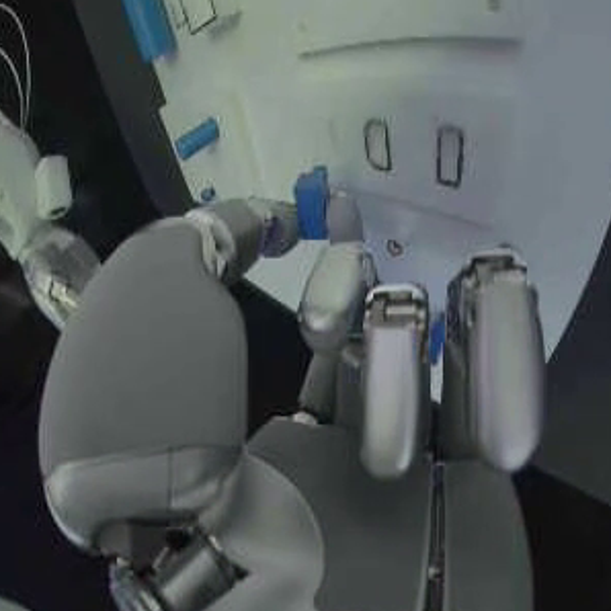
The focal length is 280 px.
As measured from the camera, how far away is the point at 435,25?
0.077 m

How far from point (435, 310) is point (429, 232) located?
1.89 inches

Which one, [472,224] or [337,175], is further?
[337,175]

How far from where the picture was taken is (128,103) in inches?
12.60

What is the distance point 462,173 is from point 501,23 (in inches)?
2.11

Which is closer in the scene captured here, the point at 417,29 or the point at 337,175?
the point at 417,29

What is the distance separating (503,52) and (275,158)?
0.487 ft

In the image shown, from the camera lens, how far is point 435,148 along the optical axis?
109 mm

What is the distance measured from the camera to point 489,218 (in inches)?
4.32

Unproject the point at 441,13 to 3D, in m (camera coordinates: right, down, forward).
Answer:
(0.053, -0.083, 0.073)

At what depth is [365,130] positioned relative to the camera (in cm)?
12.7

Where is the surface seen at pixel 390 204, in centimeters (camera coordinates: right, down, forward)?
(4.8, -4.5, 14.8)

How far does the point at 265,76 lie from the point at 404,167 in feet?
0.321

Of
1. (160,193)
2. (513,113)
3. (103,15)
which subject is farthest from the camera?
(160,193)

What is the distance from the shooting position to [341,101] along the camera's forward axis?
0.415ft

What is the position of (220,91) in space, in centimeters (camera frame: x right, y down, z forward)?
(-6.4, -13.1, 18.1)

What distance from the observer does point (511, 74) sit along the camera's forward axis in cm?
7.3

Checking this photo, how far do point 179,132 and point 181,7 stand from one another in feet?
0.391

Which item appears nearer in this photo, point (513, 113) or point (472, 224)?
point (513, 113)

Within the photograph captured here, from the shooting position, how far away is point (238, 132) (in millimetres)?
192

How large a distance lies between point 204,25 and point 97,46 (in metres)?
0.377

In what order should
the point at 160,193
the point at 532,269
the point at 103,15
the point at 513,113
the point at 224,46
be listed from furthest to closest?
the point at 160,193 > the point at 103,15 > the point at 224,46 > the point at 532,269 > the point at 513,113

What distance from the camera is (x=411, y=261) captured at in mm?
166
